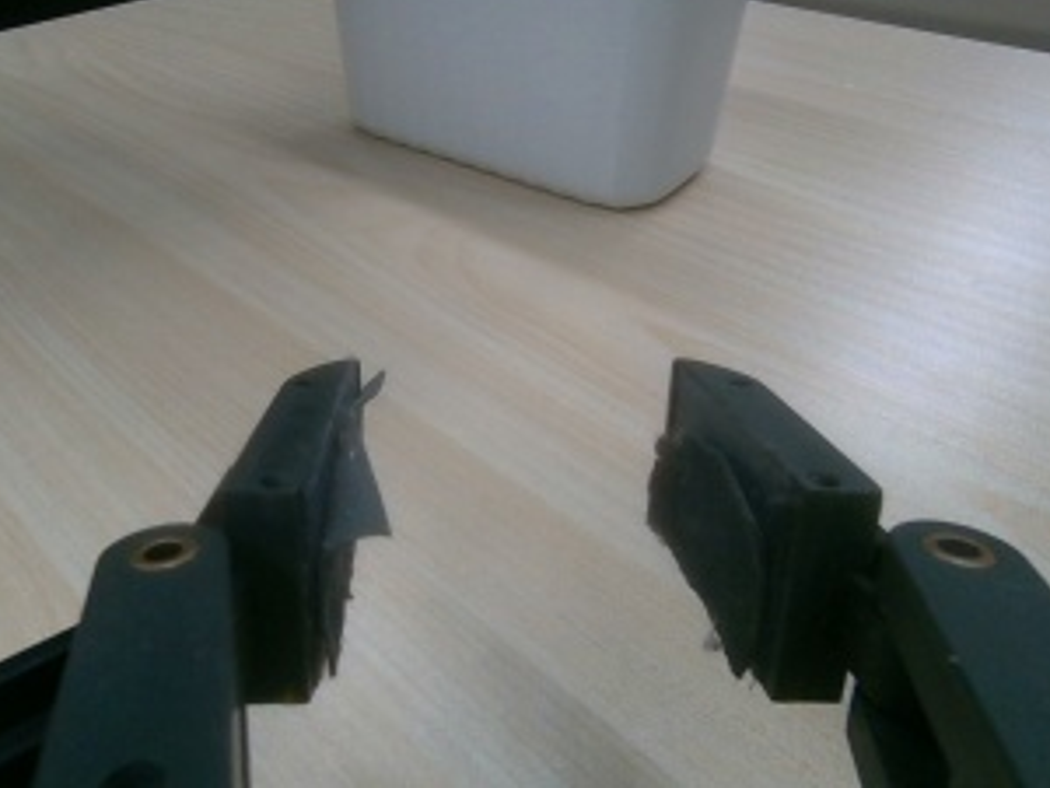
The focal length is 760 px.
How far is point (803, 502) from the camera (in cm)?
6.9
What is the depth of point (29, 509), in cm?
16.7
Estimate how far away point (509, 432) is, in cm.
18.2
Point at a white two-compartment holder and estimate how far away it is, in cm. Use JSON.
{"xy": [537, 57], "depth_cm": 24.2}
